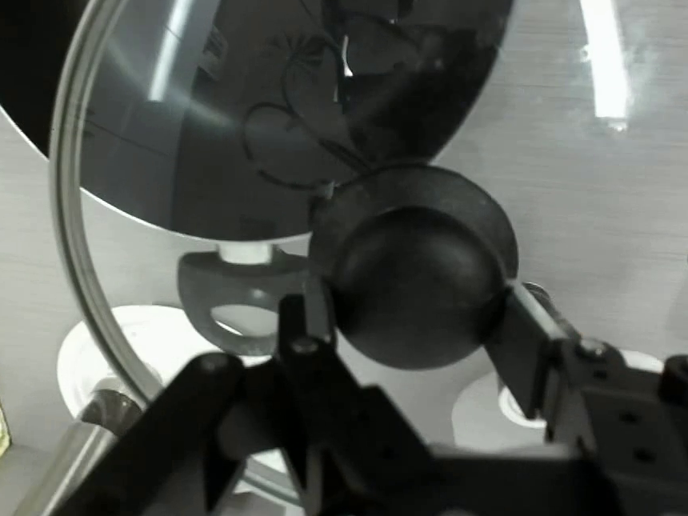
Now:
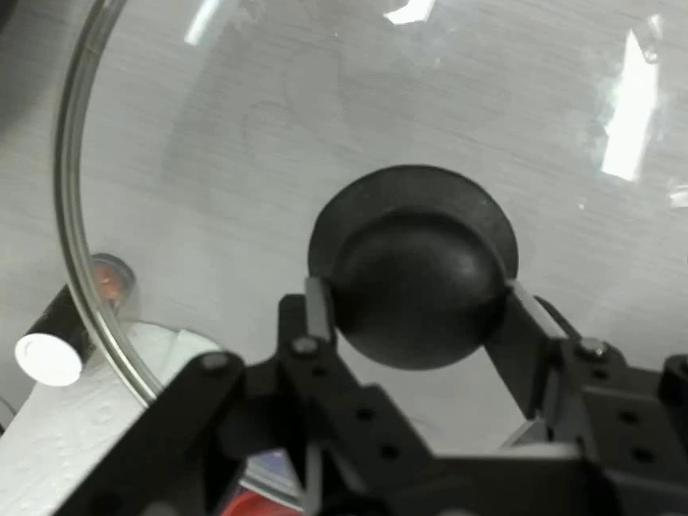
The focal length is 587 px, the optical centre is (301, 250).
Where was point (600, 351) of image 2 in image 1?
on the gripper
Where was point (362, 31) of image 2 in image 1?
out of view
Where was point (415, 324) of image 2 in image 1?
moved
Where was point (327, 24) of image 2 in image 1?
out of view
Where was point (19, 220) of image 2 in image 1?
hidden
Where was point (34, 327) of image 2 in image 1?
hidden
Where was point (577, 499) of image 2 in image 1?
on the gripper
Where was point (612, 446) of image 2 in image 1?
on the gripper
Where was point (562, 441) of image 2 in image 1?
on the gripper
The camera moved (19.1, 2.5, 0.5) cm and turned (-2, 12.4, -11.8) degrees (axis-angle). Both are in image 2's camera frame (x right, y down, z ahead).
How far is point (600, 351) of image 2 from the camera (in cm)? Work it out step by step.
Same point in image 1: it moves with the camera, so can't triangulate
Depth ≈ 12.4 cm
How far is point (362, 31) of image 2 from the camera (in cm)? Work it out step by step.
Same point in image 1: out of view, so can't triangulate
Depth ≈ 31.6 cm
